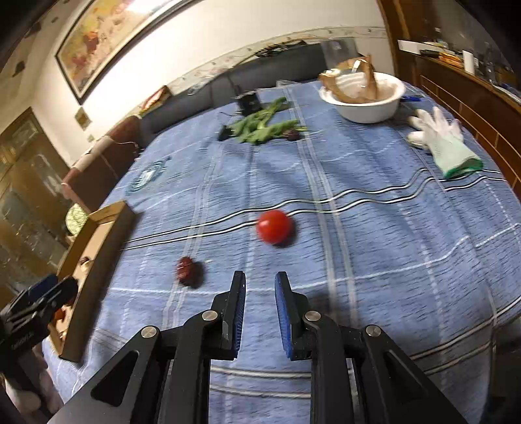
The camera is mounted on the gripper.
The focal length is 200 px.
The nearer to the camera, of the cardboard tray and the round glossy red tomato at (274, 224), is the round glossy red tomato.
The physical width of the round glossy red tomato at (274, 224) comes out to 3 centimeters.
